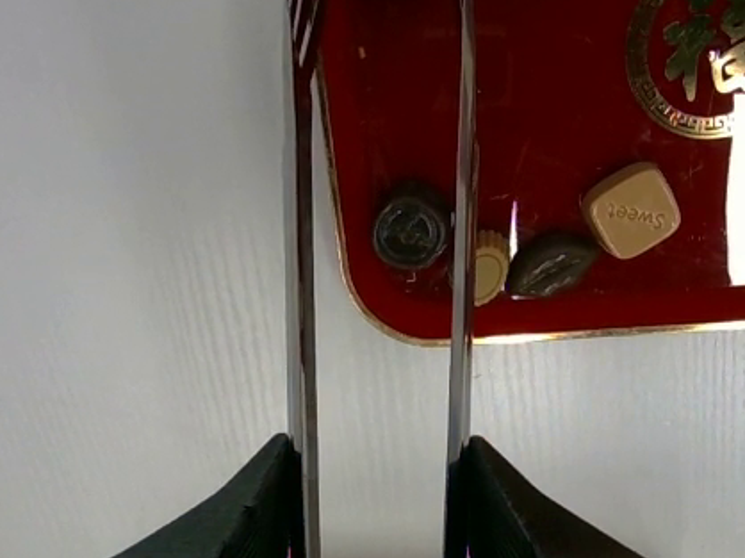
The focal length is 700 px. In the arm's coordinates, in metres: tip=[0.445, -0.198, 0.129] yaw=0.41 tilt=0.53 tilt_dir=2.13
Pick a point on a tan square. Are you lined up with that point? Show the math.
Tan square: pixel (631, 213)
Spot straight below the gripper: (404, 328)
Offset right in the image ~ 0.071 m
Offset up in the image ~ 0.039 m
Image right, in the arm's axes = (cos(yaw), sin(yaw)) = (cos(0.41), sin(0.41)) = (0.917, 0.399)
Image up, in the arm's axes = (-sin(yaw), cos(yaw)) = (-0.399, 0.917)
Move = offset right * image right + offset up * image up = 0.071 * (0.917, 0.399) + 0.039 * (-0.399, 0.917) = (0.050, 0.064) m
New position = tip + move = (0.445, -0.198) + (0.050, 0.064) = (0.495, -0.134) m
Length of the move = sqrt(0.050**2 + 0.064**2) = 0.081 m
Lined up (within 0.02 m)? 0.081 >= 0.02, so no
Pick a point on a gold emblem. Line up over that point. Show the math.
Gold emblem: pixel (722, 25)
Spot straight below the gripper: (404, 328)
Offset right in the image ~ 0.094 m
Offset up in the image ~ 0.093 m
Image right, in the arm's axes = (cos(yaw), sin(yaw)) = (cos(0.41), sin(0.41)) = (0.917, 0.399)
Image up, in the arm's axes = (-sin(yaw), cos(yaw)) = (-0.399, 0.917)
Move = offset right * image right + offset up * image up = 0.094 * (0.917, 0.399) + 0.093 * (-0.399, 0.917) = (0.049, 0.123) m
New position = tip + move = (0.445, -0.198) + (0.049, 0.123) = (0.494, -0.075) m
Length of the move = sqrt(0.049**2 + 0.123**2) = 0.132 m
Lined up before the move (within 0.02 m)? 0.132 >= 0.02, so no
